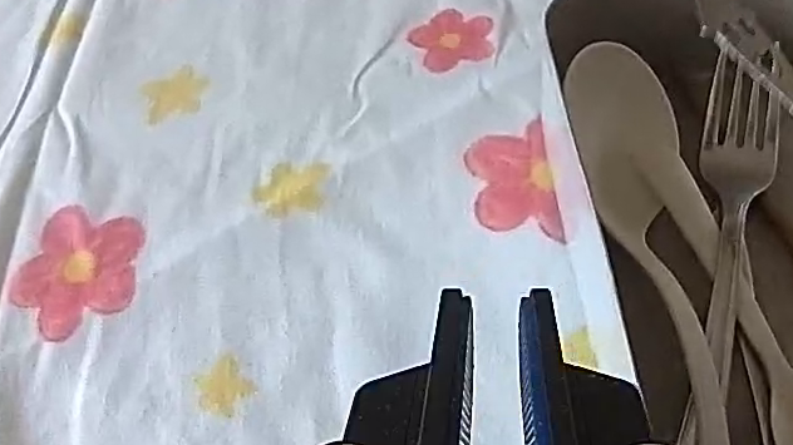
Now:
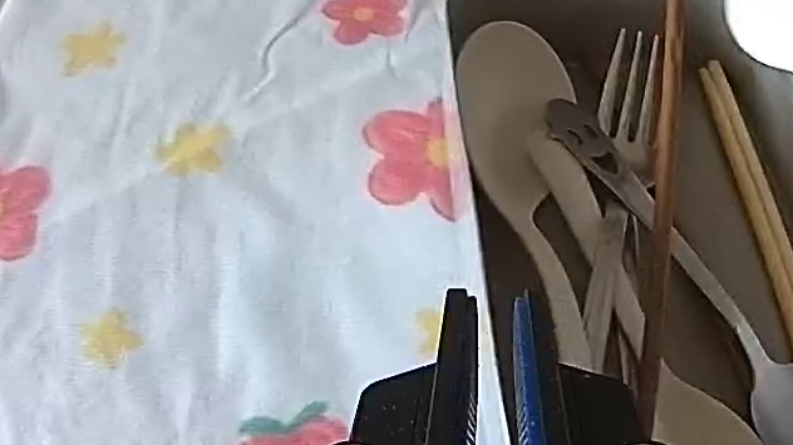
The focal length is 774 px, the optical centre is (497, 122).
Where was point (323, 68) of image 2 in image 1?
[416, 98]
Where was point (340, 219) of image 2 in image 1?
[451, 250]
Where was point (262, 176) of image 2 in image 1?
[367, 212]
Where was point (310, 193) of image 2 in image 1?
[418, 226]
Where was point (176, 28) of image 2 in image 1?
[260, 67]
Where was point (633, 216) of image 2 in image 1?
[744, 225]
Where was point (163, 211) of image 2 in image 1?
[267, 254]
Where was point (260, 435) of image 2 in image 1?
out of view
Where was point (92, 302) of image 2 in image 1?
[201, 352]
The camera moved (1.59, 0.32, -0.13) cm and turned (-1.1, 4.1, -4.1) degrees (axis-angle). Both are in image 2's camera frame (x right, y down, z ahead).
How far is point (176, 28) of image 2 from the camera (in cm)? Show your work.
Match in image 1: (260, 67)
Lens distortion: too large to triangulate
Estimated depth ≈ 29.7 cm
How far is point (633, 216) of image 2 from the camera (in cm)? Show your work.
Match in image 1: (744, 225)
Lens distortion: too large to triangulate
Estimated depth ≈ 24.6 cm
